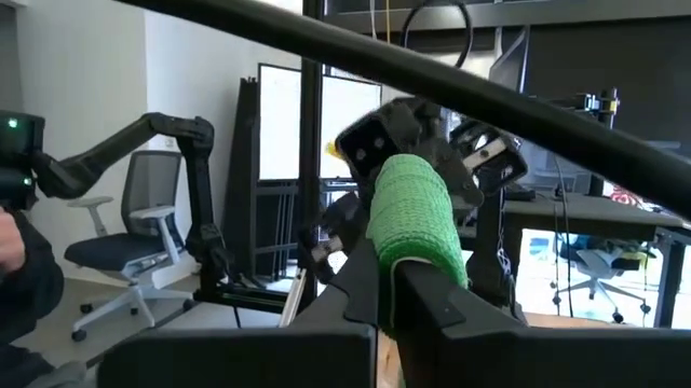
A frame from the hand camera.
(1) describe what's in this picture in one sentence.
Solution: a black gripper holds a roll of green mesh-like material in a room with black robot arms, office chairs, whiteboards and a desk.
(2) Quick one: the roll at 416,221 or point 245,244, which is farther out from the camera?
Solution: That's point 245,244.
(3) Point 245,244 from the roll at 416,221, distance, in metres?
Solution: About 3.03 meters.
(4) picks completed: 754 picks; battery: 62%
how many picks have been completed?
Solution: 754 picks
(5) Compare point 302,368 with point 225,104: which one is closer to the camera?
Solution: Point 302,368 is the nearer one.
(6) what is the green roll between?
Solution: the black gripper's jaws
